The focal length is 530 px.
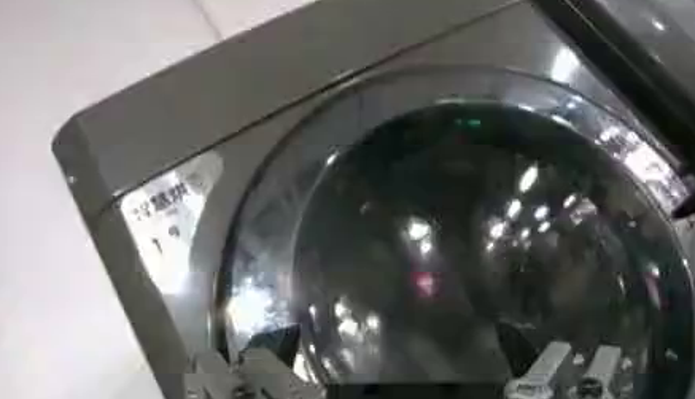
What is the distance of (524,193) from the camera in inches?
23.91

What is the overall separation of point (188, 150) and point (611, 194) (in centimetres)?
48.1

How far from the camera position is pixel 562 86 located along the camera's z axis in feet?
2.04

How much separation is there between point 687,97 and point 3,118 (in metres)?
1.54

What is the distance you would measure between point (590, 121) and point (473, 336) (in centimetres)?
28.4

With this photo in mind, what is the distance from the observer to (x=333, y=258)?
574 millimetres

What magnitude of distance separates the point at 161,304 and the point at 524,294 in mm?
391

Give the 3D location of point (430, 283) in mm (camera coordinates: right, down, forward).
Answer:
(94, 96, 588)

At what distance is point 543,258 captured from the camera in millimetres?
588

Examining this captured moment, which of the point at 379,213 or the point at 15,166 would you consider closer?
the point at 379,213

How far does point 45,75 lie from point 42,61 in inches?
1.99

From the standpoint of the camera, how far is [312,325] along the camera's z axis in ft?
1.76

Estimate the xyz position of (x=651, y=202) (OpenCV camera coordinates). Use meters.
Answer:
(0.329, 0.003, 0.546)

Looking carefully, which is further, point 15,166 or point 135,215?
point 15,166

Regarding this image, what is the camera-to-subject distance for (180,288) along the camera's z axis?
0.55 meters

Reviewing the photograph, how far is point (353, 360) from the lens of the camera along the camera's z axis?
0.54 metres

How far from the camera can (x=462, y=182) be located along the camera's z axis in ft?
2.02

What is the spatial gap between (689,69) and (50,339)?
4.332 ft

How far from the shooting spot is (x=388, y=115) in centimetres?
60.0

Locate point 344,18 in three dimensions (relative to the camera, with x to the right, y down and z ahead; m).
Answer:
(-0.003, -0.241, 0.709)
